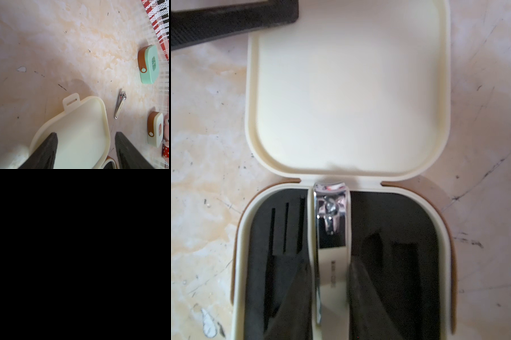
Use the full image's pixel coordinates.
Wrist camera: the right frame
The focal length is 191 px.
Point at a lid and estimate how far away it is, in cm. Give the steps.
Location: (348, 88)
Opposite edges: (246, 90), (450, 90)
Size in the image = 450 - 246 = 204 px
True size ~ 11.9 cm
Depth = focal length * true size / size in the image = 191 * 11.9 / 204 = 11.1 cm
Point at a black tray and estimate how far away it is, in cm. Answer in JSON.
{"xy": [407, 220], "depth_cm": 10.3}
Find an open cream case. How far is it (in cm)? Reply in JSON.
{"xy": [240, 265], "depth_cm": 11.1}
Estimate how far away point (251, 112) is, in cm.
11.3
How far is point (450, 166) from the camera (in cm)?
11.0
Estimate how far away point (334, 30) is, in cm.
11.0
